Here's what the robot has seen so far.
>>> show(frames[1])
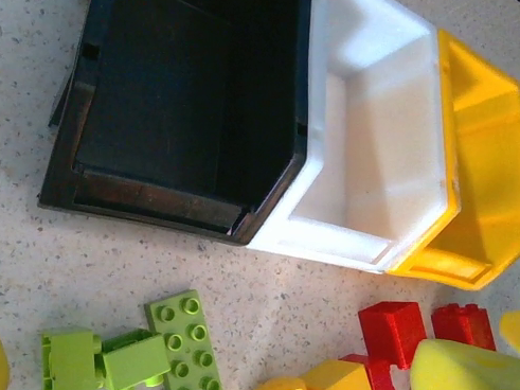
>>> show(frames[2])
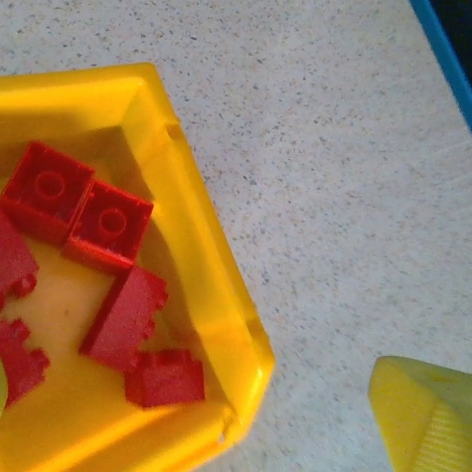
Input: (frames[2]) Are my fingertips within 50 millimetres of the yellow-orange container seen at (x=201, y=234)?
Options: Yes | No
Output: No
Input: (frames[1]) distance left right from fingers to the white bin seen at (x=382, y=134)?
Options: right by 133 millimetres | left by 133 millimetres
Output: right by 133 millimetres
